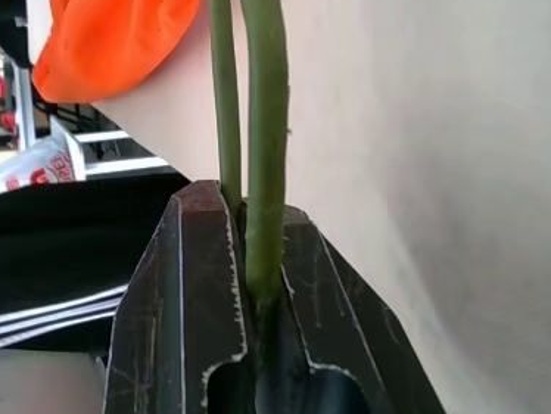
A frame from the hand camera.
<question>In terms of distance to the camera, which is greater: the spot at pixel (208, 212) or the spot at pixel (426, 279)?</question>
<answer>spot at pixel (426, 279)</answer>
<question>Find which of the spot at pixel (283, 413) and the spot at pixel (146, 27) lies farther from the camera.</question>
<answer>spot at pixel (146, 27)</answer>
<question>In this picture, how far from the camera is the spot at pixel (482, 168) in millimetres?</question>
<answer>109</answer>
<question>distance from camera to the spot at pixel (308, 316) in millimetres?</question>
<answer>65</answer>
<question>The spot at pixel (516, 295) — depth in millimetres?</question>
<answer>106</answer>
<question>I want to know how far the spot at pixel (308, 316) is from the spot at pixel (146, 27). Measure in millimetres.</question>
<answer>181</answer>
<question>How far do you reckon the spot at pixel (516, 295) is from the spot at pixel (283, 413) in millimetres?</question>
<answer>56</answer>
